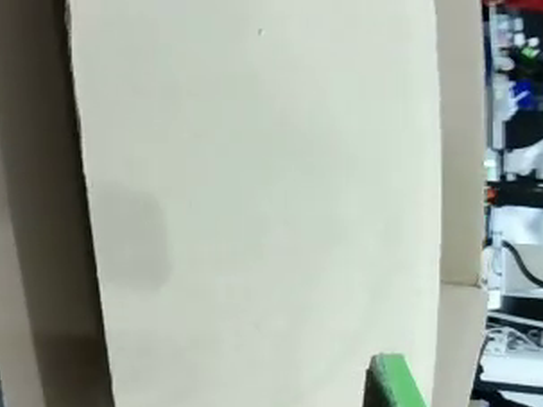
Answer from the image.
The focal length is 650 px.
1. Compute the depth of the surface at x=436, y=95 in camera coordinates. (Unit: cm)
21.7cm
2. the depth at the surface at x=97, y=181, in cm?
15.5cm
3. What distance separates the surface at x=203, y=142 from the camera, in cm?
17.0cm
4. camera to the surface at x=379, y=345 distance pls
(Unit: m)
0.219m
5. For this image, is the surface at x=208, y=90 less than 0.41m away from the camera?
yes
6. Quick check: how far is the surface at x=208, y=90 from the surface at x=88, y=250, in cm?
6.9cm
